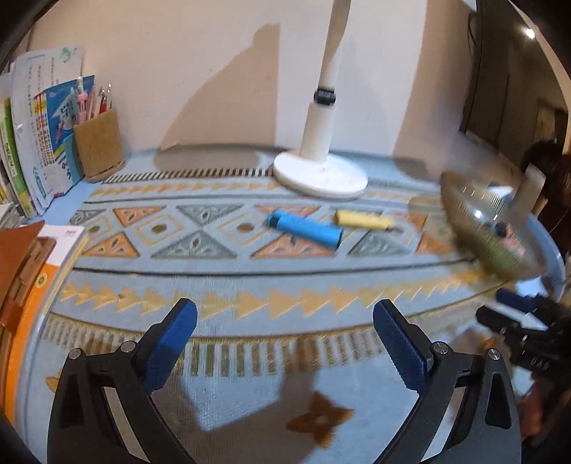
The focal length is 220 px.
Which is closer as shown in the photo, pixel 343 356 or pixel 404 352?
pixel 404 352

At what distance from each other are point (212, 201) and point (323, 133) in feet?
0.679

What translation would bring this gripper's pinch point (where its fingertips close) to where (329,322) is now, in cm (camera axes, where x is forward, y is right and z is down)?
(3.1, 3.7, 3.2)

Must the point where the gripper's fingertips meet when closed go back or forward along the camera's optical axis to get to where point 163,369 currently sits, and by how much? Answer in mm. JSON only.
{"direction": "back", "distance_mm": 64}

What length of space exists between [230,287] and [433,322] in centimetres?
19.3

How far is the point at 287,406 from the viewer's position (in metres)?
0.109

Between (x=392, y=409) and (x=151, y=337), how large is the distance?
0.521 feet

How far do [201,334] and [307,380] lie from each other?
0.081 meters

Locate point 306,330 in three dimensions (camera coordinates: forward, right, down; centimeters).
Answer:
(15.4, 1.7, 6.9)

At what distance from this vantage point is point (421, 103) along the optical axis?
34.9 cm

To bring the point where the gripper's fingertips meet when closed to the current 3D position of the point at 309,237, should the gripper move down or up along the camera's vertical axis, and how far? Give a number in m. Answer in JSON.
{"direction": "up", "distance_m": 0.036}

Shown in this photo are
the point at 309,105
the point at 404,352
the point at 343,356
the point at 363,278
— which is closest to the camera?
the point at 404,352

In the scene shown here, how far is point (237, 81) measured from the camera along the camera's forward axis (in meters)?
0.313

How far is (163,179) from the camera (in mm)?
300

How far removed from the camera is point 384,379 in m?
0.125

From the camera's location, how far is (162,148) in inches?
14.67

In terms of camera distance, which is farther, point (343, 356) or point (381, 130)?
point (381, 130)

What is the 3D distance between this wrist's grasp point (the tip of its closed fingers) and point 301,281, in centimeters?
6.1

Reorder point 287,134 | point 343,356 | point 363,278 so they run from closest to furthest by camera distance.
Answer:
point 343,356
point 363,278
point 287,134

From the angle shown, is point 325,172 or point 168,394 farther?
point 325,172

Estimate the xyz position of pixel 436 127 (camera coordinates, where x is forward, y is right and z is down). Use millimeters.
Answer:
(386, 376, -270)

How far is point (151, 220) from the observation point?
8.88 inches

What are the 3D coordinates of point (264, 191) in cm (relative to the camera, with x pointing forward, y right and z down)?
(29.8, -2.5, -6.5)

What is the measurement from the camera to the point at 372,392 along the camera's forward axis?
11.8 cm

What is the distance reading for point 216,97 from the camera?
32.8cm

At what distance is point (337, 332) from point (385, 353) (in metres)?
0.045

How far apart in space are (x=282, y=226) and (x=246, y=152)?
9.10 inches
